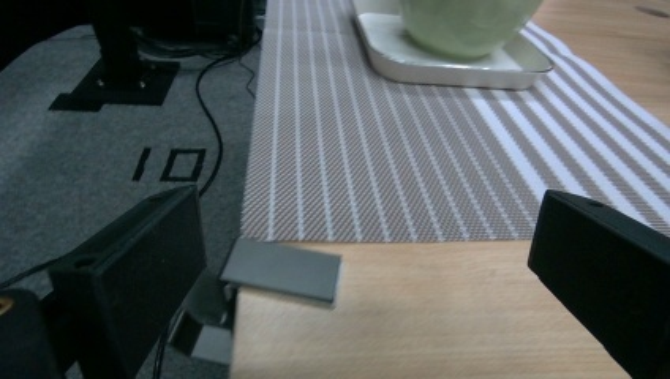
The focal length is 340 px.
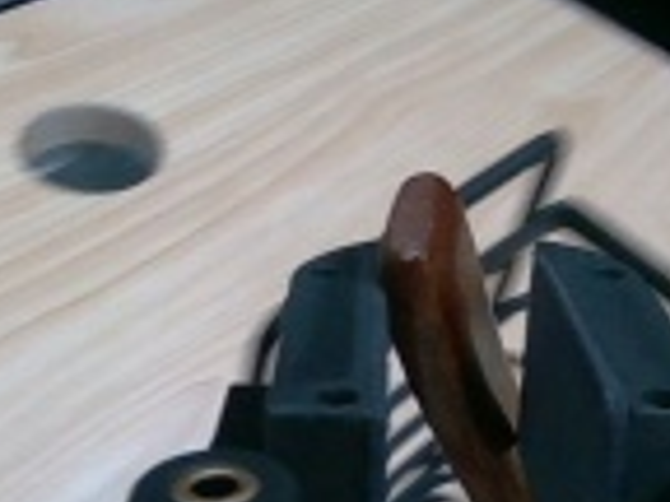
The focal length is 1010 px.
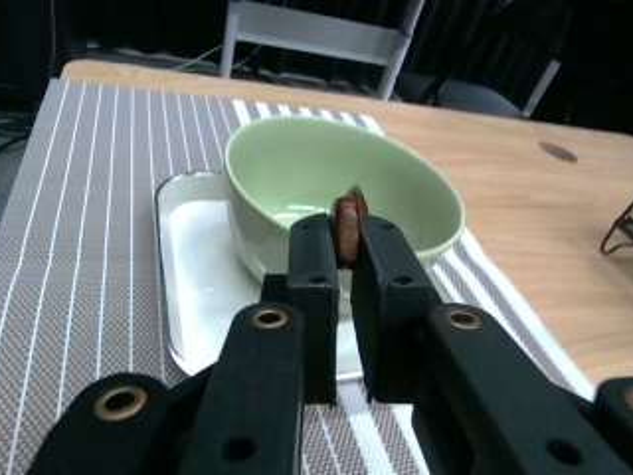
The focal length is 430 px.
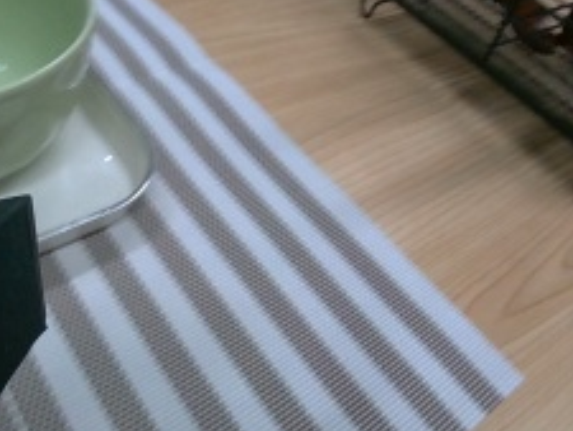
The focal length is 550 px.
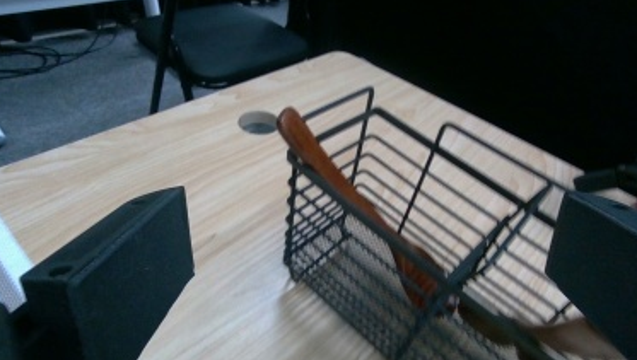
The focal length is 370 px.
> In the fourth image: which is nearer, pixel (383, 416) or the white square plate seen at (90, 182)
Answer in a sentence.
Between the white square plate seen at (90, 182) and pixel (383, 416), the nearer to the camera turns out to be pixel (383, 416).
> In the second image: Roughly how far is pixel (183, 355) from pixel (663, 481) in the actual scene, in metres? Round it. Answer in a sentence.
As the crow flies, pixel (183, 355) to pixel (663, 481) is 0.23 m.
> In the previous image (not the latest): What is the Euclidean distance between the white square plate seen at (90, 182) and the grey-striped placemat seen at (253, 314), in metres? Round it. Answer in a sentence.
The vector from the white square plate seen at (90, 182) to the grey-striped placemat seen at (253, 314) has a length of 0.09 m.
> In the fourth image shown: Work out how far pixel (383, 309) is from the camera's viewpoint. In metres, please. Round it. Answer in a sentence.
The depth of pixel (383, 309) is 0.23 m.
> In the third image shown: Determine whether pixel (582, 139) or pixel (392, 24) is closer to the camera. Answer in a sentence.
The nearer to the camera, of pixel (582, 139) and pixel (392, 24), is pixel (582, 139).
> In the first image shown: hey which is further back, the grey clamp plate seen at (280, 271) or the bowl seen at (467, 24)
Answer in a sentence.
Of the grey clamp plate seen at (280, 271) and the bowl seen at (467, 24), the camera is farther from the bowl.
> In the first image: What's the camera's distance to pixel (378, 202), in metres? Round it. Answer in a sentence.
The estimated depth of pixel (378, 202) from the camera is 0.17 m.
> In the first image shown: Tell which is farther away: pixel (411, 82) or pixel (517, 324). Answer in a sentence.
Of pixel (411, 82) and pixel (517, 324), the one farther from the camera is pixel (411, 82).
